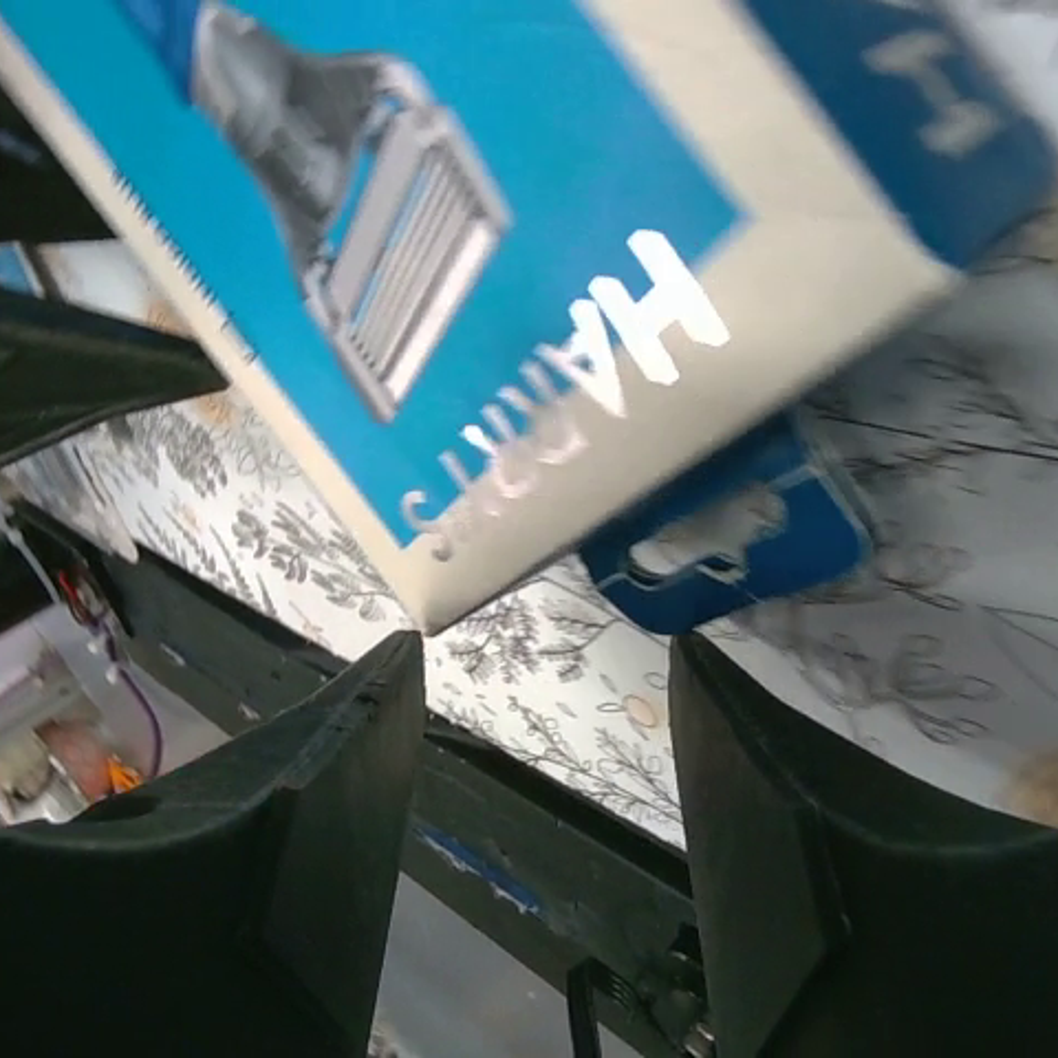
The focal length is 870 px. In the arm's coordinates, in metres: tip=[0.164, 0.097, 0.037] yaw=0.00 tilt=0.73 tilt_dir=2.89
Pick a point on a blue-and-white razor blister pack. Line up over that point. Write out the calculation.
Blue-and-white razor blister pack: pixel (512, 254)
Where the gripper would land: (646, 564)
Gap right in the picture ≈ 0.002 m
Gap up in the picture ≈ 0.073 m
Picture right, in the arm's axes = (cos(yaw), sin(yaw)) = (cos(0.00), sin(0.00)) = (1.000, 0.000)
Picture up, in the arm's axes = (-sin(yaw), cos(yaw)) = (0.000, 1.000)
Move = gap right × picture right + gap up × picture up = 0.002 × (1.000, 0.000) + 0.073 × (0.000, 1.000) = (0.002, 0.073) m
Target = tip + move = (0.164, 0.097) + (0.002, 0.073) = (0.166, 0.170) m
Distance to move = √(0.002² + 0.073²) = 0.073 m
Lined up already (within 0.02 m)? 0.073 ≥ 0.02, so no
